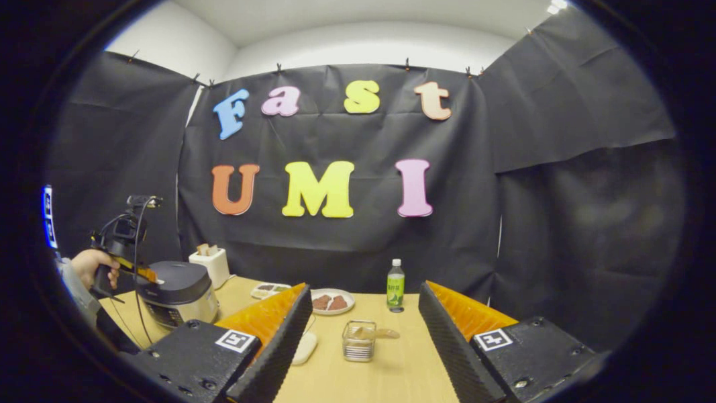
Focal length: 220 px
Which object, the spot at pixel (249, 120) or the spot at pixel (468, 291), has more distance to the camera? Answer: The spot at pixel (249, 120).
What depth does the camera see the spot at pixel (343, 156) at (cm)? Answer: 105.0 centimetres.
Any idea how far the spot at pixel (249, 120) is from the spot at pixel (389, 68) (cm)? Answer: 90.5 centimetres.
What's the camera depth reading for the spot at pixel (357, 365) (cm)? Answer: 38.6 centimetres.
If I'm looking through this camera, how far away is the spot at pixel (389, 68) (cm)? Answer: 105.9 centimetres.
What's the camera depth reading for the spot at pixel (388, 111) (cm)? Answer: 105.1 centimetres.
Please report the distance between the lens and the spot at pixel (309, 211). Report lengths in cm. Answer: 103.6 centimetres.
